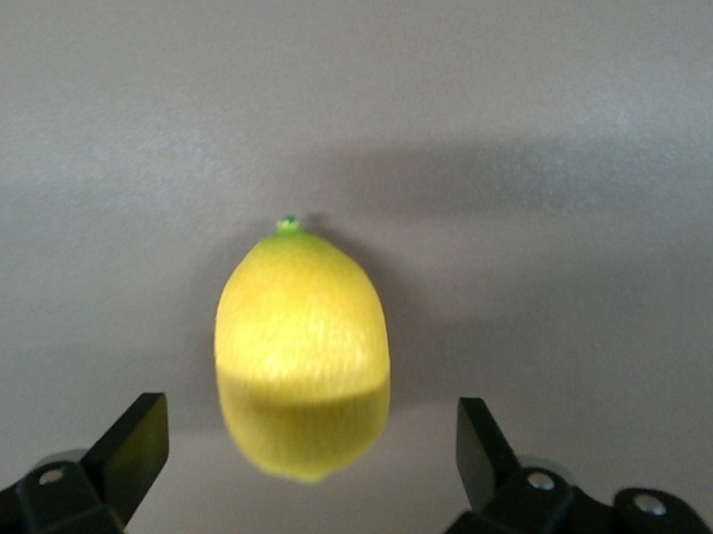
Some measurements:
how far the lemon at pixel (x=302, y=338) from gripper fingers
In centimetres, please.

about 3.1 cm

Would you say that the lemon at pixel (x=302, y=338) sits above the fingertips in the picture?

yes

